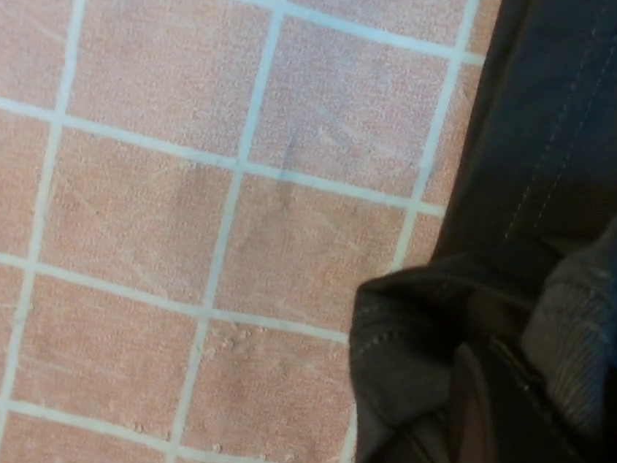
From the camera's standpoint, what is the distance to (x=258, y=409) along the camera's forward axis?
0.182 meters

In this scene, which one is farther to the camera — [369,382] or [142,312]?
[142,312]

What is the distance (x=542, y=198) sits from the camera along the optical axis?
170 millimetres

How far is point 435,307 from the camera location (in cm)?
16.2

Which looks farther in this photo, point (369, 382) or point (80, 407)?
point (80, 407)

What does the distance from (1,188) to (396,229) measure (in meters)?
0.104

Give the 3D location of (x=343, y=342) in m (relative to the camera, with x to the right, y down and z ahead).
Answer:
(0.009, 0.030, 0.180)

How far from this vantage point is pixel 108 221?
0.170 m

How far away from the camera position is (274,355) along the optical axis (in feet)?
0.592

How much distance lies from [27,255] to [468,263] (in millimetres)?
113

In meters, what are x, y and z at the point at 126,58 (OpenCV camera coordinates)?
(-0.046, -0.044, 0.164)

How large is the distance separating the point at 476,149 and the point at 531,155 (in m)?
0.013

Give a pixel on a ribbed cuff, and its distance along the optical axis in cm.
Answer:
(571, 315), 11.1 cm

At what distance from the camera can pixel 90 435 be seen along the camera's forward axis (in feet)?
0.589

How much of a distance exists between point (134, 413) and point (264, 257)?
0.185ft

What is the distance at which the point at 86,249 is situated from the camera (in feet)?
0.563

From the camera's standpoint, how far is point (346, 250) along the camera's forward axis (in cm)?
17.6

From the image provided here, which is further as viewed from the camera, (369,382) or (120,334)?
(120,334)
